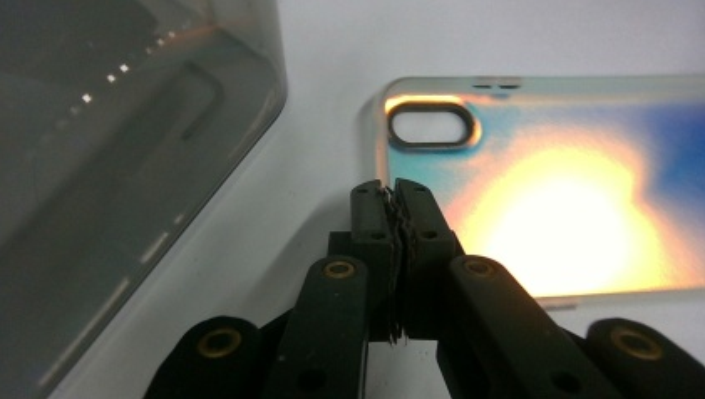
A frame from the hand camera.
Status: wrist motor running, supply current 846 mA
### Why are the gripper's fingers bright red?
They aren't red; they're black.

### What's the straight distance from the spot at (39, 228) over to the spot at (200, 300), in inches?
2.0in.

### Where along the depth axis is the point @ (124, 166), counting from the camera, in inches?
4.4in.

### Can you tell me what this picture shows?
A black robotic gripper points toward an iridescent phone case, with a grey see-through container off to the left.

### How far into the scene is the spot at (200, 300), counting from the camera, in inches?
4.0in.

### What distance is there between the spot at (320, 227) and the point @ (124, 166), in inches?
2.5in.

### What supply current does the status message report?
846 mA

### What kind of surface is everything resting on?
Everything is on a plain white or pale grey surface.

